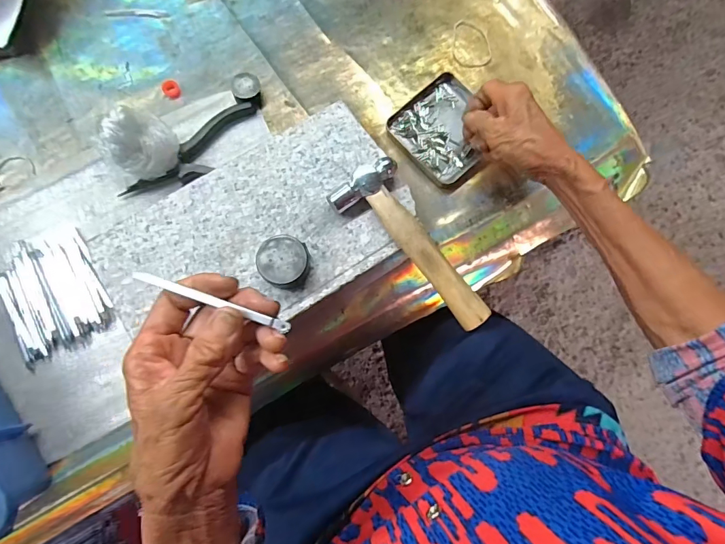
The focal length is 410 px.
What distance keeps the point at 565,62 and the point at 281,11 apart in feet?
1.065

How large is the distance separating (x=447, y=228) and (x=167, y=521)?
0.328 metres

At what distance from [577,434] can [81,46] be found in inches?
25.59

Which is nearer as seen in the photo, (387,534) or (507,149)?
(387,534)

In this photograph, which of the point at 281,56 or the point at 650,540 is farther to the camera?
the point at 281,56

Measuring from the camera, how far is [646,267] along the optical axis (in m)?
0.315

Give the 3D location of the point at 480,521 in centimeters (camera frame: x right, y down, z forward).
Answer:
(7.4, 15.8, 26.1)

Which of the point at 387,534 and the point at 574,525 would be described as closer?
the point at 574,525

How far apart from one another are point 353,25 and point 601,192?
0.328m

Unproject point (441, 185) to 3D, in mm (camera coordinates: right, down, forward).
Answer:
(82, -90, 429)

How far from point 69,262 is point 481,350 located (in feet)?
1.367

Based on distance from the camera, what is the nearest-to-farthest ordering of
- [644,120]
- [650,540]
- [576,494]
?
[650,540] < [576,494] < [644,120]

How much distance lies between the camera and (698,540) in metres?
0.208

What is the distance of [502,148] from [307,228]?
0.598 ft

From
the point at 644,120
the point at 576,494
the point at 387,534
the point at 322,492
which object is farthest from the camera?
the point at 644,120

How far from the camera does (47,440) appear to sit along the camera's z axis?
365mm

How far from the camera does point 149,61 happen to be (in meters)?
0.457

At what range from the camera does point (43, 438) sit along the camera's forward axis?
36.4cm

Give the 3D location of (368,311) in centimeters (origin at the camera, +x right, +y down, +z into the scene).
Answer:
(0.6, 4.0, 41.3)

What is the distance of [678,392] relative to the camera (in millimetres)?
310

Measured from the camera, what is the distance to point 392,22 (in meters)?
0.472

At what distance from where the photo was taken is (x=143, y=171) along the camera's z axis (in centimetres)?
38.7

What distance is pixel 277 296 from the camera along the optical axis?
0.321 m
